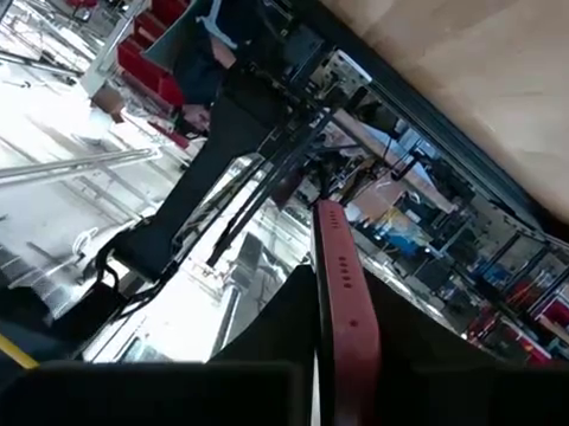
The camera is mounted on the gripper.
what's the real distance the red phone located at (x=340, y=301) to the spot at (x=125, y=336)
292.8 centimetres
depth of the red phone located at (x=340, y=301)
7.5 centimetres
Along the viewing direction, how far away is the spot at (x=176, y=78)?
214.7 centimetres
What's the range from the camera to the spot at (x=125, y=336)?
265.5 centimetres
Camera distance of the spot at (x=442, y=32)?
26.4 centimetres
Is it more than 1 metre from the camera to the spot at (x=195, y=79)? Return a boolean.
true
